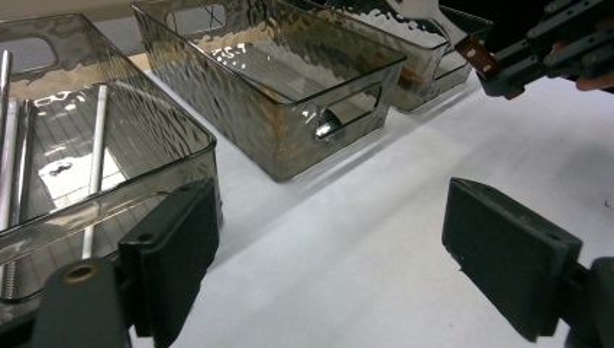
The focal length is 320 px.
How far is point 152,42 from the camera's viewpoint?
337mm

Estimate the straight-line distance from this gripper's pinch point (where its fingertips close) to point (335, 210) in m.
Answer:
0.14

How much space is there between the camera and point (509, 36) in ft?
1.99

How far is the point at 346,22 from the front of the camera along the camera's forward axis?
14.24 inches

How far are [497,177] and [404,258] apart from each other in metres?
0.14

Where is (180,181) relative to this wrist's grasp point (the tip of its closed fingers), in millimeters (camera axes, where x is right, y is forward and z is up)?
(-79, 60, 3)

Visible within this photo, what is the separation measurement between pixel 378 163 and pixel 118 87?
0.27 meters

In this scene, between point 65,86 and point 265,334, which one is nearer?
point 265,334

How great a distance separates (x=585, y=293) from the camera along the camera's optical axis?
0.06 metres

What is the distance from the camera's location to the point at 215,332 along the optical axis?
177mm

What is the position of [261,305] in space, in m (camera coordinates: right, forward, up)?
(-0.028, 0.190, -0.079)

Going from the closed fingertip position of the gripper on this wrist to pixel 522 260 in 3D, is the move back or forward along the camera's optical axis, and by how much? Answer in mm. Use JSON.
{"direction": "back", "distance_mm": 44}

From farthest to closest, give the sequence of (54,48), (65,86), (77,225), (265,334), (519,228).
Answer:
(65,86)
(54,48)
(265,334)
(77,225)
(519,228)

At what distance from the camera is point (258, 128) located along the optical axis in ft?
0.81

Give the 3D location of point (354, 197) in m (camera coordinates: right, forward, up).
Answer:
(0.039, 0.260, -0.019)

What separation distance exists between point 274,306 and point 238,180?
0.368 ft

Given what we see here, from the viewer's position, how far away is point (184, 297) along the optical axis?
74 mm

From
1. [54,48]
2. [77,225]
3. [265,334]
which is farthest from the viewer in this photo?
[54,48]

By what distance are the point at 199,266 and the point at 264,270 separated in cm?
13.0

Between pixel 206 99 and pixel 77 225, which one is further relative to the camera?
pixel 206 99

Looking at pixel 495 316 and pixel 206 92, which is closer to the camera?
pixel 495 316

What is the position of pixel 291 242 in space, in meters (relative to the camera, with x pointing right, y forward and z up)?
(-0.011, 0.225, -0.049)

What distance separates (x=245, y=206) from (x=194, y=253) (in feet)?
0.54

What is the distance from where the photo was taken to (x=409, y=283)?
208 mm

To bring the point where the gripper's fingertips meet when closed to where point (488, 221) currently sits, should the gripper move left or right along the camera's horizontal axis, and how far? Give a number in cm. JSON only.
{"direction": "right", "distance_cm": 3.6}

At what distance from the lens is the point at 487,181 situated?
289 mm

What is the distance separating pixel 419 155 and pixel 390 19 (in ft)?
0.93
